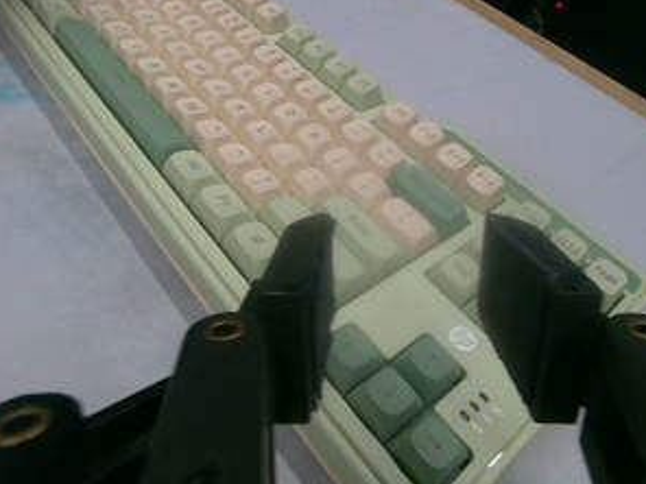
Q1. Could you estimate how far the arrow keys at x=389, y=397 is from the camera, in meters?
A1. The camera is 0.14 m from the arrow keys at x=389, y=397.

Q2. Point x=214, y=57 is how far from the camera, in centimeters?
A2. 25 cm or so.

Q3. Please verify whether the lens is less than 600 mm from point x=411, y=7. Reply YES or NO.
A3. YES

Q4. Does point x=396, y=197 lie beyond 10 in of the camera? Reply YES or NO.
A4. NO

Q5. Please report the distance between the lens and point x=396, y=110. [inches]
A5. Estimated at 9 in.

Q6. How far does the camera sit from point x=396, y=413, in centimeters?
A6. Roughly 14 cm from the viewpoint.

